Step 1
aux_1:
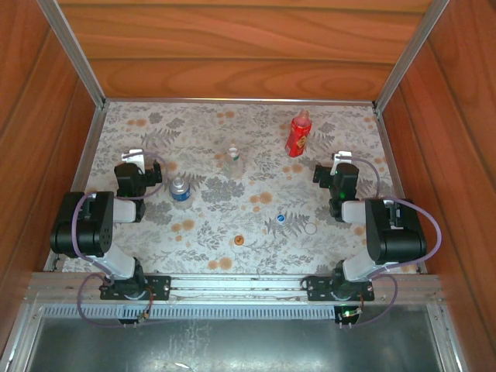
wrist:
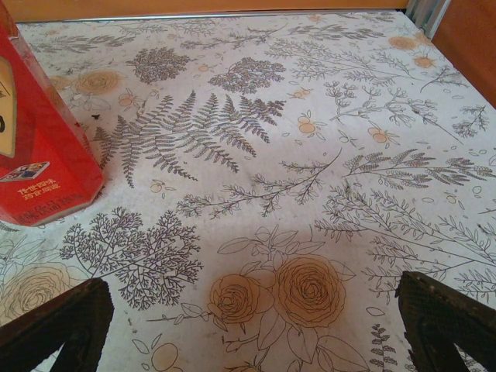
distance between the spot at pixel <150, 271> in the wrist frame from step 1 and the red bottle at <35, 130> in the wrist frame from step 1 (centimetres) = 9.0
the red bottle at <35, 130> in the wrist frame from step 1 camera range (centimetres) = 14.1
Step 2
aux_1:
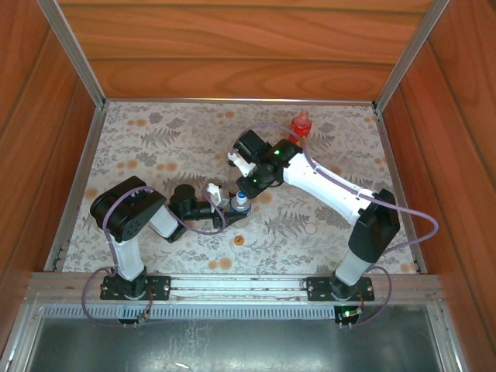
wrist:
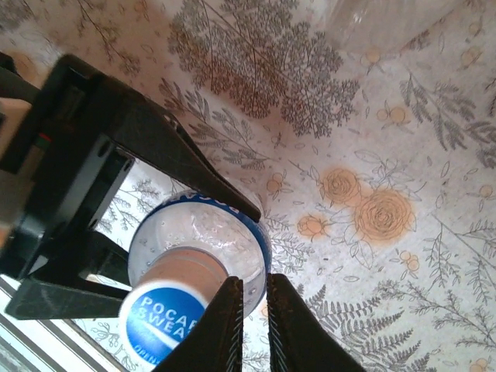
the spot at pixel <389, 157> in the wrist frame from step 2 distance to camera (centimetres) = 23.0
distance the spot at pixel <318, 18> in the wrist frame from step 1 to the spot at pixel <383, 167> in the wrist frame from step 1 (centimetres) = 23.6
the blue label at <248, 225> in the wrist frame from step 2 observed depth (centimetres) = 13.2
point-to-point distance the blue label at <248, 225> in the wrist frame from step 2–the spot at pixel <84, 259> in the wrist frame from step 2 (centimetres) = 9.1
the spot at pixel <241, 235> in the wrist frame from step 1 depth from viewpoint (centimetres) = 18.3
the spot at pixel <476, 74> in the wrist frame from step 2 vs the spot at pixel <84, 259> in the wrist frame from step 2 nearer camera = spot at pixel <84, 259> in the wrist frame from step 2
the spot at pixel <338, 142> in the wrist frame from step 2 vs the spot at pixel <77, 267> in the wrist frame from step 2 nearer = spot at pixel <77, 267> in the wrist frame from step 2
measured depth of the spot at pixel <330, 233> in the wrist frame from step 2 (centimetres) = 24.3
